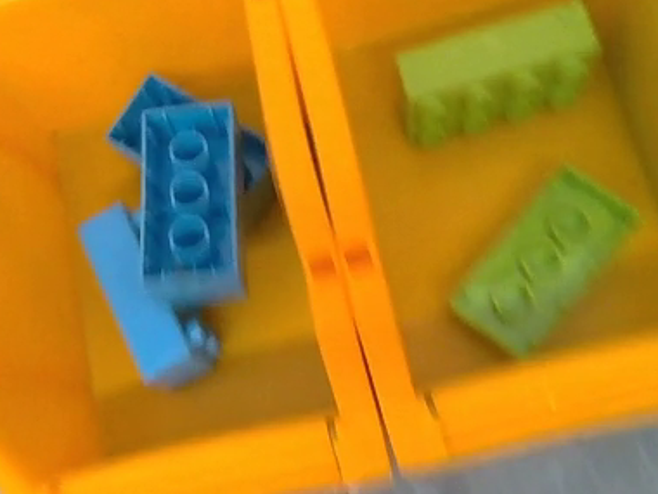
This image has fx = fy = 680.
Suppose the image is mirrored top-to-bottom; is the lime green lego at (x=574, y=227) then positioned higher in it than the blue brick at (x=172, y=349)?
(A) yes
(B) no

B

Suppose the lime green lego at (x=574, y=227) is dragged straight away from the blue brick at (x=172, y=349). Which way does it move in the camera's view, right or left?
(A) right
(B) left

A

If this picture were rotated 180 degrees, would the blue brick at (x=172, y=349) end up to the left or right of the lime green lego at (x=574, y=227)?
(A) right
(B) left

A

